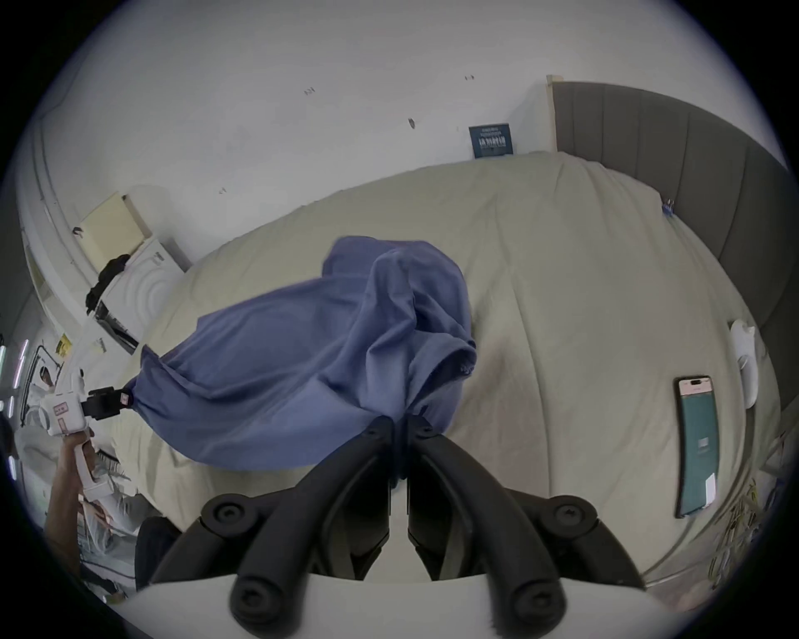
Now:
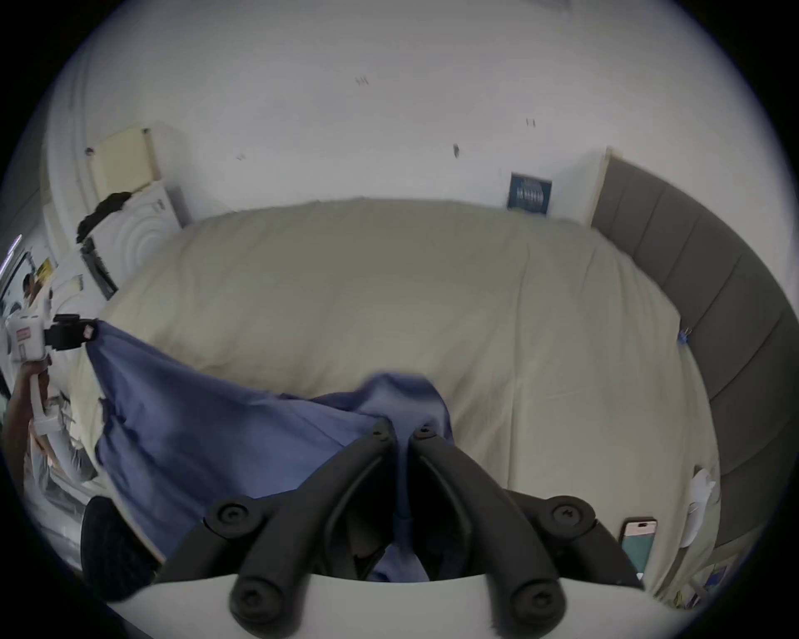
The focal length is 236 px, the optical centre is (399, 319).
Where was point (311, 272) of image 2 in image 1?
[310, 255]
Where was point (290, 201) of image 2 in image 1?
[277, 216]
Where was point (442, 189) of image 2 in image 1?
[410, 161]
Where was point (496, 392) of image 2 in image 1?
[493, 287]
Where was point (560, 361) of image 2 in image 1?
[549, 251]
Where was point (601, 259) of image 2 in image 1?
[572, 172]
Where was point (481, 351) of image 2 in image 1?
[471, 261]
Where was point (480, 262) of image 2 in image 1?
[456, 202]
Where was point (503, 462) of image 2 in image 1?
[518, 342]
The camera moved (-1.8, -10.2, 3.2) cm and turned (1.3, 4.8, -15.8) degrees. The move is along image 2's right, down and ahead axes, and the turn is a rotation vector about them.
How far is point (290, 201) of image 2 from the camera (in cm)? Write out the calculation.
Same point in image 1: (277, 216)
Lens distortion: too large to triangulate
Depth by eye ≈ 97.6 cm
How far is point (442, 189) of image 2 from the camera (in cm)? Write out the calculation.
Same point in image 1: (410, 161)
Lens distortion: too large to triangulate
Depth by eye ≈ 86.0 cm
